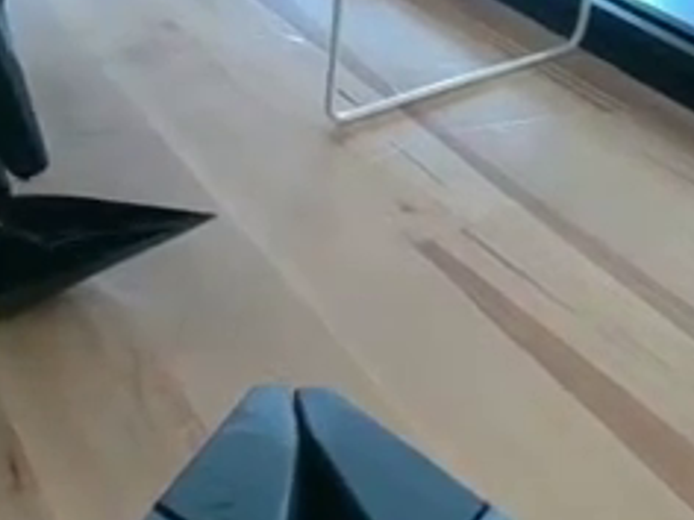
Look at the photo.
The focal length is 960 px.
Work out how far the spot at pixel 519,98 is from the camera's viewpoint.
A. 38.6 cm B. 76.4 cm
A. 38.6 cm
Which of the spot at pixel 66,101 and the spot at pixel 283,359 is the camera farther from?
A. the spot at pixel 66,101 B. the spot at pixel 283,359
A. the spot at pixel 66,101
Range to the spot at pixel 95,518?
A. 6.9 cm B. 14.9 cm C. 22.0 cm D. 10.2 cm
C. 22.0 cm
